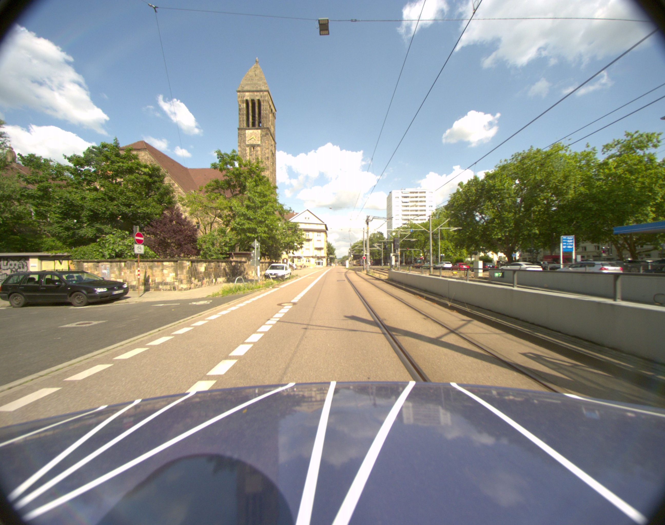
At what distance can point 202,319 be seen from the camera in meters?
7.46

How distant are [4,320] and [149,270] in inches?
225

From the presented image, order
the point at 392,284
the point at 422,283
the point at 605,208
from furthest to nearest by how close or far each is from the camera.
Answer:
the point at 605,208, the point at 392,284, the point at 422,283

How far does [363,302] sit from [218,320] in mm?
5394

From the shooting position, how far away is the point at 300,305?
938 cm

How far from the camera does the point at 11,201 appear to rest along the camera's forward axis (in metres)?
19.7

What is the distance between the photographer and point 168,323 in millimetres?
6988

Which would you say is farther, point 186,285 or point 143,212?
point 143,212

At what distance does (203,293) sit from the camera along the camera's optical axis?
1315 centimetres

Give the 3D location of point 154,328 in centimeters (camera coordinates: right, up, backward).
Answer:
(-500, -175, -650)

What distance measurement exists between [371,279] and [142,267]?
651 inches

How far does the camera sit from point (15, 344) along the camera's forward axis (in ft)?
18.0

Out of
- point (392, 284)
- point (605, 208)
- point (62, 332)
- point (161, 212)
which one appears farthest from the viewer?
point (605, 208)

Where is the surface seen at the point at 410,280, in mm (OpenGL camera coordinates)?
(4229, -832, -12965)

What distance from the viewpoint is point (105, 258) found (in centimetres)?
1429

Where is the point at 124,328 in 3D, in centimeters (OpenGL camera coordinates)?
(-592, -178, -660)

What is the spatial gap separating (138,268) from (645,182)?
6553 cm

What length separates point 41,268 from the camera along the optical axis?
14.0m

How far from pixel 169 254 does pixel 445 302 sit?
67.3 feet

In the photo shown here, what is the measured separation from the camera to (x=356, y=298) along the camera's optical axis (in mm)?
10684

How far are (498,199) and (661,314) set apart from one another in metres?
38.2

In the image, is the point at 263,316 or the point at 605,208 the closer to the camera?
the point at 263,316

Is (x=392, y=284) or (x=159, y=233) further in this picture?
(x=159, y=233)
